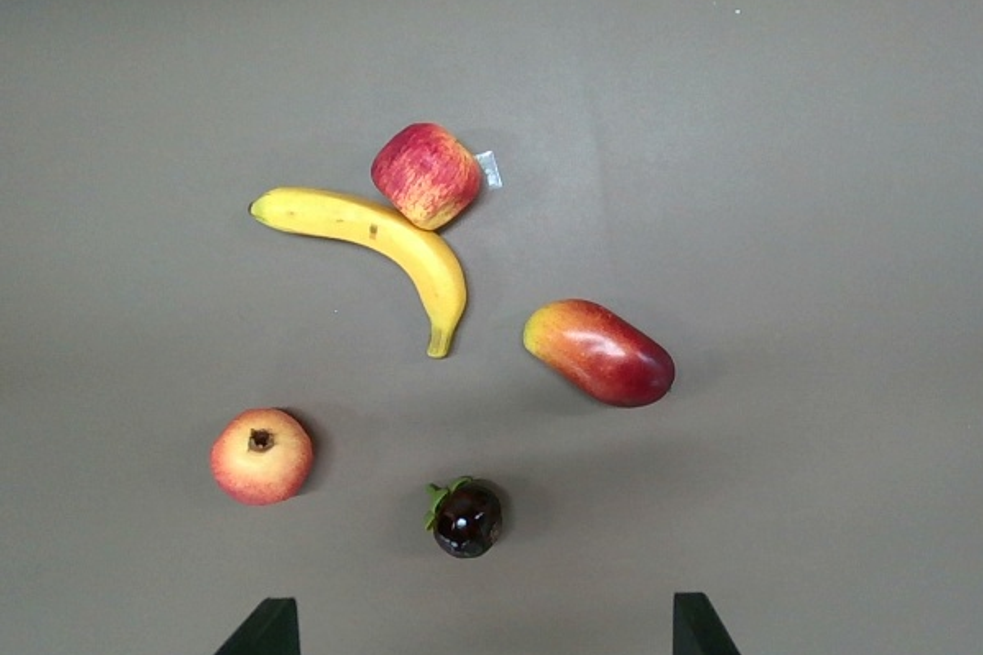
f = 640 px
Relative to the curved yellow banana, the small dark round fruit located at (x=465, y=519) is on the right in the image.
Gripper direction (vertical, image) to get away from the curved yellow banana: down.
In image coordinates, the gripper lies on the following side of the elongated red fruit located at (x=578, y=337): left.
The horizontal direction the elongated red fruit located at (x=578, y=337) must move in the image to reach the apple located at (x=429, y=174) is left.
Sliding the small dark round fruit located at (x=465, y=519) over to the elongated red fruit located at (x=578, y=337) would move it in the image in this vertical direction: up.
Along the image's vertical axis, the small dark round fruit located at (x=465, y=519) is displaced from the apple in this direction: down.
